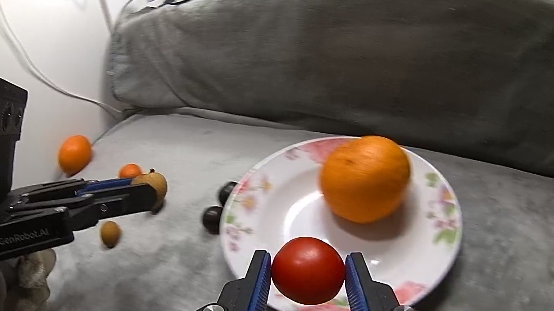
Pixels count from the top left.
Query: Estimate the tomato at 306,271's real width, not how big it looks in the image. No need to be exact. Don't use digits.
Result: Thirty-one millimetres.
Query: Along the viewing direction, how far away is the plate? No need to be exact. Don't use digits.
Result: One hundred eighty-nine millimetres.
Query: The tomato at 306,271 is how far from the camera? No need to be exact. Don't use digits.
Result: One hundred ten millimetres.
